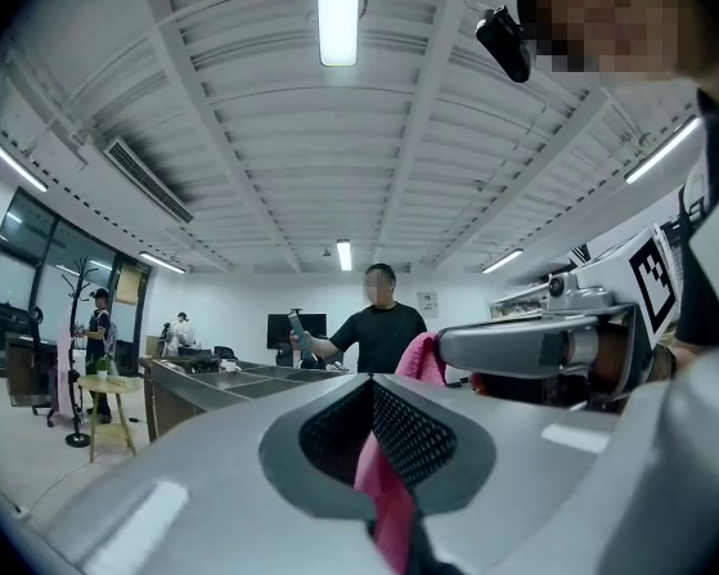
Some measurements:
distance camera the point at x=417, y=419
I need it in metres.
The depth is 0.072 metres.

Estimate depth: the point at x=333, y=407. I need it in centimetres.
Roughly 7.8 centimetres from the viewpoint.

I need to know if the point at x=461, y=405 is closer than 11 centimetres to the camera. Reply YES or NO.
YES

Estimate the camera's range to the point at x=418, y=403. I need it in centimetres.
The point at x=418, y=403 sits about 7.6 centimetres away.

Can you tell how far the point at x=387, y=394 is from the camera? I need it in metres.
It's roughly 0.092 metres from the lens.

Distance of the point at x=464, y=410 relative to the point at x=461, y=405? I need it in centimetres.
Straight line: 0.4 centimetres.

